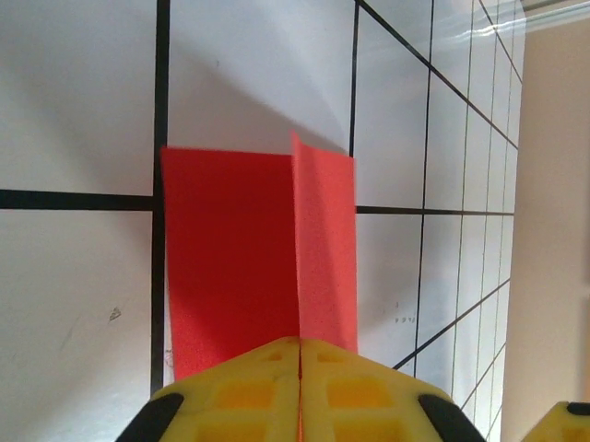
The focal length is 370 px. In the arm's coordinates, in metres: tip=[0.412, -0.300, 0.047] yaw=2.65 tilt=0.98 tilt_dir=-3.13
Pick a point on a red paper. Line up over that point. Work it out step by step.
Red paper: pixel (244, 287)
Going straight down, the gripper lands at: (215, 329)
Gap right in the image ≈ 0.011 m
Gap up in the image ≈ 0.011 m
Image right, in the arm's axes = (cos(yaw), sin(yaw)) = (cos(2.65), sin(2.65)) = (-0.882, 0.472)
Image up, in the arm's axes = (-sin(yaw), cos(yaw)) = (-0.472, -0.882)
Move = gap right × image right + gap up × image up = 0.011 × (-0.882, 0.472) + 0.011 × (-0.472, -0.882) = (-0.015, -0.005) m
Goal = tip + move = (0.412, -0.300) + (-0.015, -0.005) = (0.397, -0.305) m
Length of the move = √((-0.015)² + (-0.005)²) = 0.016 m
Already lined up (within 0.02 m)? 0.016 < 0.02, so yes
